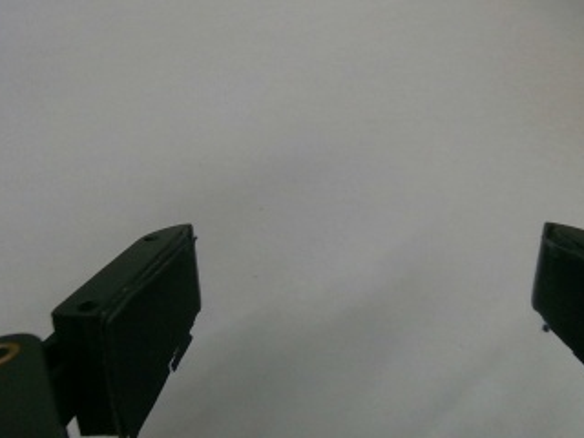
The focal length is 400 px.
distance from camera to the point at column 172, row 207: 160 mm.
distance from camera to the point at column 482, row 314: 135 mm.
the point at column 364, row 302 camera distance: 137 mm.
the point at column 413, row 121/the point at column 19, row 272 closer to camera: The point at column 19, row 272.
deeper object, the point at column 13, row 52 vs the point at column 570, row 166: The point at column 13, row 52.
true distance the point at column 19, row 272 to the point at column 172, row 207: 55 mm.
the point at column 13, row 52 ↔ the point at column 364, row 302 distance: 219 mm.
